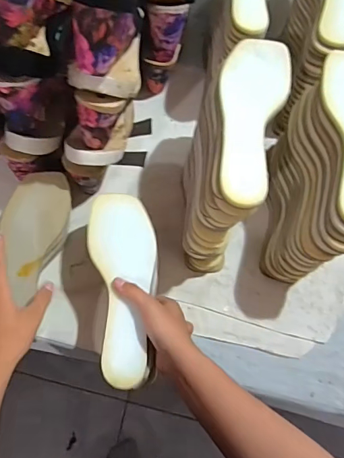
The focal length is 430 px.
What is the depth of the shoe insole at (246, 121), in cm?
50.1
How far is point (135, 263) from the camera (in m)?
0.50
